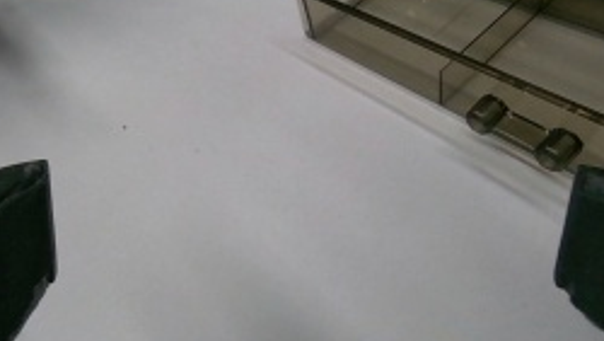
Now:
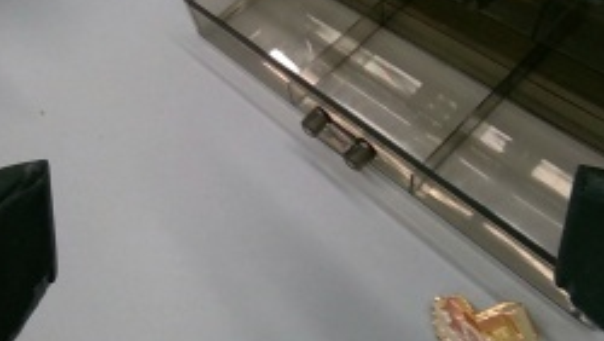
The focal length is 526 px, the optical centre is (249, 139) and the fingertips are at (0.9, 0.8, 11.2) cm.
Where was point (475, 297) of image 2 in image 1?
out of view
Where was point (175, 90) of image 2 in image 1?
[285, 96]
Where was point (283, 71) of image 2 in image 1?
[440, 49]
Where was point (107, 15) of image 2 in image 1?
[198, 25]
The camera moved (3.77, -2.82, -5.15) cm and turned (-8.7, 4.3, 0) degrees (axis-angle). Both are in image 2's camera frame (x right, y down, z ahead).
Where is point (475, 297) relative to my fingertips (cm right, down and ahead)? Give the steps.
Same point in image 1: out of view, so can't triangulate
Depth by eye: about 19.5 cm
Right of the camera = (x - centre x) * depth / focal length = (475 - 249) * 19.5 / 526 = 8.4 cm
Down from the camera = (y - centre y) * depth / focal length = (297 - 139) * 19.5 / 526 = 5.9 cm
From the fingertips = (right, down, depth) - fingertips = (8.4, 5.9, 19.5) - (0.9, 0.8, 11.2) = (7.5, 5.1, 8.3) cm
Between the fingers? no
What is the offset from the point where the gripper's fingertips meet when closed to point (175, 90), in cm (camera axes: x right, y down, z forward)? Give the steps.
Same point in image 1: (285, 96)
Lens distortion: small
Corrected for the turn = (285, 96) rotated by (8.7, -4.3, 0) degrees = (246, 14)
Parallax in y = 14 - 90 = -76 px
Pixels from centre = 14 - 139 = -125 px
Depth = (focal length * move down - pixels from centre * move ahead) / parallax = (526 * (-2.82) - (-125) * (-5.15)) / (-76) = (-1483.32 - 643.75) / (-76) = -2127.07 / (-76) = 28.0 cm
Right of the camera = (x - centre x) * depth / focal length = (175 - 249) * 28.0 / 526 = -3.9 cm
Down from the camera = (y - centre y) * depth / focal length = (90 - 139) * 28.0 / 526 = -2.6 cm
From the fingertips = (right, down, depth) - fingertips = (-3.9, -2.6, 28.0) - (0.9, 0.8, 11.2) = (-4.8, -3.4, 16.8) cm
Between the fingers? no
